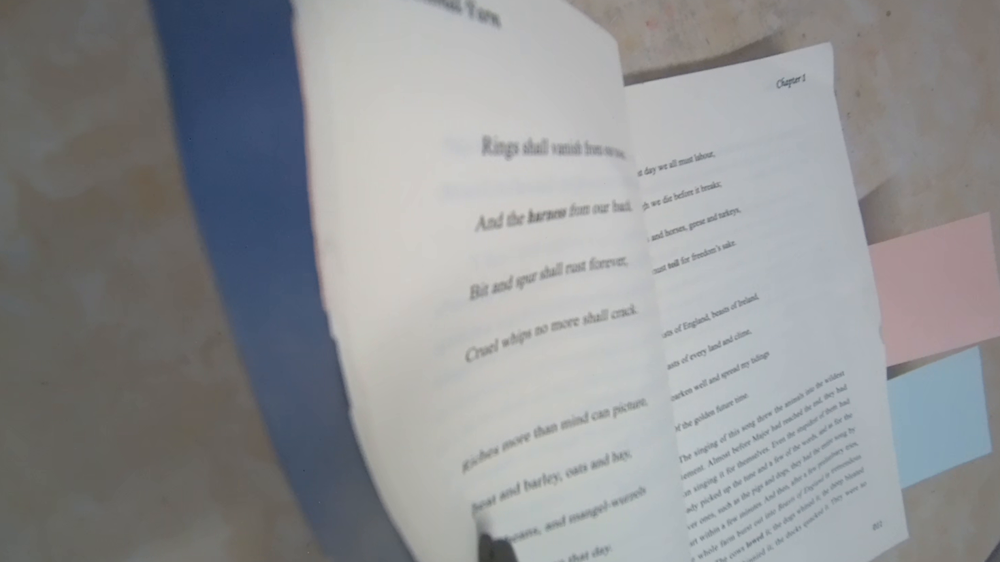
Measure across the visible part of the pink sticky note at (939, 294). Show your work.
Actual size: about 5.9 cm
Edge pixels: (923, 231), (953, 348)
Size in the image = sqrt((953 - 923)^2 + (348 - 231)^2) = 121 px
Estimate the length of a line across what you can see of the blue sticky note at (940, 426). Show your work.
Actual size: about 5.2 cm
Edge pixels: (933, 362), (946, 469)
Size in the image = sqrt((946 - 933)^2 + (469 - 362)^2) = 108 px
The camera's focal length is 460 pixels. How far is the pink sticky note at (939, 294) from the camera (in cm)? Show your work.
Depth = focal length * actual size / size in the image = 460 * 5.9 / 121 = 22.4 cm
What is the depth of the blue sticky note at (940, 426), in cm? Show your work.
Depth = focal length * actual size / size in the image = 460 * 5.2 / 108 = 22.1 cm
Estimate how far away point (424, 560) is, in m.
0.08
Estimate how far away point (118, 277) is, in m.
0.12
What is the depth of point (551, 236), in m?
0.10
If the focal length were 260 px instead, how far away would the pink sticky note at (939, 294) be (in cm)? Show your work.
Depth = focal length * actual size / size in the image = 260 * 5.9 / 121 = 12.7 cm
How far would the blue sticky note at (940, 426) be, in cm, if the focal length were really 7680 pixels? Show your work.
Depth = focal length * actual size / size in the image = 7680 * 5.2 / 108 = 369.8 cm
